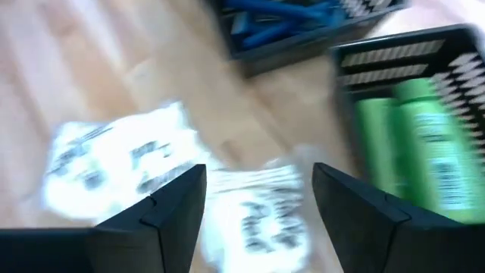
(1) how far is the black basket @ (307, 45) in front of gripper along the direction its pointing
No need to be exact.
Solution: 13cm
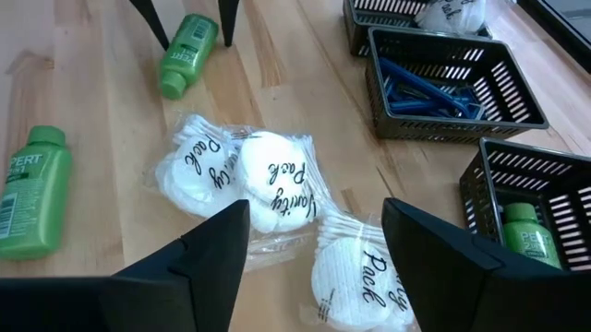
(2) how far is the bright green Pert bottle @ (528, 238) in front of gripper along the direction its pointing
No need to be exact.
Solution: 10cm
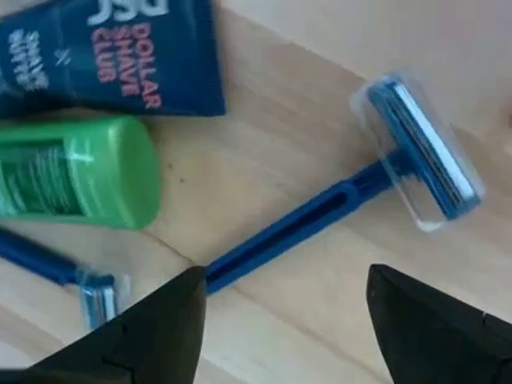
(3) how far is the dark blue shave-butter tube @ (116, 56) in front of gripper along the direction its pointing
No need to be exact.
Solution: 3cm
